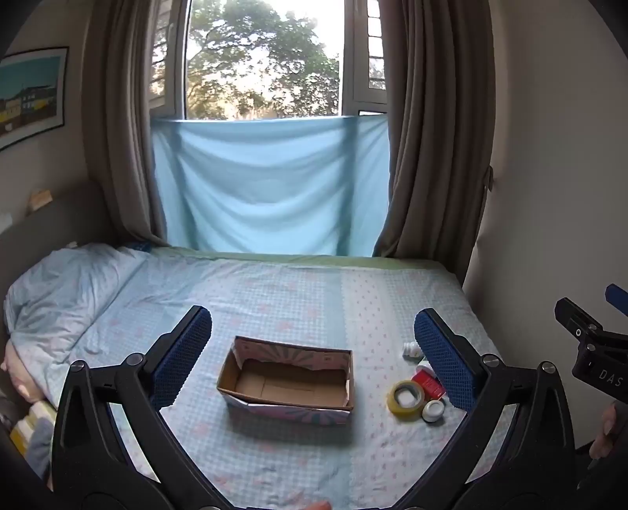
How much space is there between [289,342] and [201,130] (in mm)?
1085

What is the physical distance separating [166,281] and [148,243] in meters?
0.387

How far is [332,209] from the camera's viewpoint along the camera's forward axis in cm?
122.9

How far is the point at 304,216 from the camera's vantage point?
4.089ft

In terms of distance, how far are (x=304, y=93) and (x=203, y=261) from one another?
93.2 centimetres

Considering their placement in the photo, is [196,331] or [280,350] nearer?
[196,331]

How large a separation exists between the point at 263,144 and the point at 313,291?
2.392 ft

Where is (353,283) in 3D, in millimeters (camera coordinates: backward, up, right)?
(-950, -170, 158)

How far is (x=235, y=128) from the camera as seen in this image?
1.066 meters

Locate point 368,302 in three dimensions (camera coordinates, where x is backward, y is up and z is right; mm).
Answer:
(-852, -228, 199)

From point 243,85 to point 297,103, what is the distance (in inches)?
11.84

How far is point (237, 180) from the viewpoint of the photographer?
3.864 ft

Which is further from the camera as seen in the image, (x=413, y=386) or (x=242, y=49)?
(x=242, y=49)

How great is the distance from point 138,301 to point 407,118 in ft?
4.304

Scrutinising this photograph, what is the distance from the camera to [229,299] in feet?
2.813

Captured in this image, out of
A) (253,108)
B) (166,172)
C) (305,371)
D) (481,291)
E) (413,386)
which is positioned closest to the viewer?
(413,386)

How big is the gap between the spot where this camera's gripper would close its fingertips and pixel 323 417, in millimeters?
494

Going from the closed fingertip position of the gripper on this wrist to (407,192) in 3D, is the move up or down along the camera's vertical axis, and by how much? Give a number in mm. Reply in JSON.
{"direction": "up", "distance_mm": 233}

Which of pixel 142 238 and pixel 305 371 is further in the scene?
pixel 142 238

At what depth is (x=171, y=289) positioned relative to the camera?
34.42 inches

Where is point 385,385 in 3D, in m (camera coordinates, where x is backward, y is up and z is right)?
(-0.561, -0.399, 0.197)

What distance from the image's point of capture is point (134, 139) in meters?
0.874

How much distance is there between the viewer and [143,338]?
0.638 metres

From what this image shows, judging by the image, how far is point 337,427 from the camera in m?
0.457

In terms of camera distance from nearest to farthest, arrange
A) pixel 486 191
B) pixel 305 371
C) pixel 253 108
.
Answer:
1. pixel 305 371
2. pixel 486 191
3. pixel 253 108

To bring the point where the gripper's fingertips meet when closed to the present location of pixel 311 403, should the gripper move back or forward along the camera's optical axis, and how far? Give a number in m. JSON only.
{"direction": "forward", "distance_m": 0.389}

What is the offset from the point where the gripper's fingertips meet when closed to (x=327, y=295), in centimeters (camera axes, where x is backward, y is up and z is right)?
(-75.7, -17.1, 5.0)
